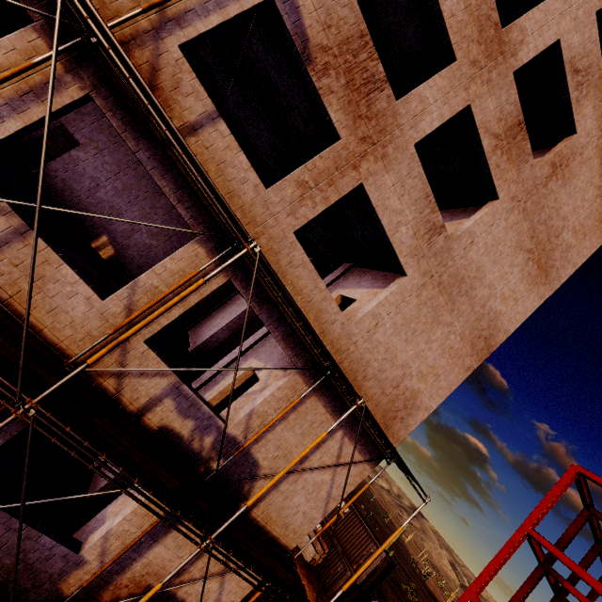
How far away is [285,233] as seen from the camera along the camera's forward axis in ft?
22.8

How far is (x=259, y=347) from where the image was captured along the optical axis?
11.0 meters

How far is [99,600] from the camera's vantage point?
6.93 m

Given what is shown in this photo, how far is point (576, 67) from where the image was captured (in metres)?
9.41

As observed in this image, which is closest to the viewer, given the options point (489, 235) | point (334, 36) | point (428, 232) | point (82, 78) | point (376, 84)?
point (82, 78)

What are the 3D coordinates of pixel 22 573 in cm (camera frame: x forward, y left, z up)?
(621, 575, -562)

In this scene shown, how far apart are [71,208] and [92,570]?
38.5ft

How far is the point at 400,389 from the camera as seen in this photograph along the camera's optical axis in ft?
30.2

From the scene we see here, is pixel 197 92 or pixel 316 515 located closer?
pixel 197 92

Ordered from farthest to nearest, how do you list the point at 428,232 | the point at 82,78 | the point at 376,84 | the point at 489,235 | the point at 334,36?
the point at 489,235 → the point at 428,232 → the point at 376,84 → the point at 334,36 → the point at 82,78

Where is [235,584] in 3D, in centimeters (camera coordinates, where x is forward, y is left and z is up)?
(827, 180, -780)

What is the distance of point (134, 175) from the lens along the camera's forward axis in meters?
12.3

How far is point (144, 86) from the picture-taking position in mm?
4035

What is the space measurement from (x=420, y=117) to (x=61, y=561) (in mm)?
13203

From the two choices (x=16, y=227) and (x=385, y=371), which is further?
(x=385, y=371)

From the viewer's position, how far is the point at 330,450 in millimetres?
8633

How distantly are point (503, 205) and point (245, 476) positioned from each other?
10895 mm

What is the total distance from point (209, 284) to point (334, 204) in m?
5.69

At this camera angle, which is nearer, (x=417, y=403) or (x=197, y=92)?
(x=197, y=92)

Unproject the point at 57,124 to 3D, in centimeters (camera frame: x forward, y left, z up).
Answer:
(1409, 1138, 825)

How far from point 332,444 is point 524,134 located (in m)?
10.9

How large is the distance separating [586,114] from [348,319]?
10525 millimetres

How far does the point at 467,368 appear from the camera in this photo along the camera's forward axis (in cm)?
1016
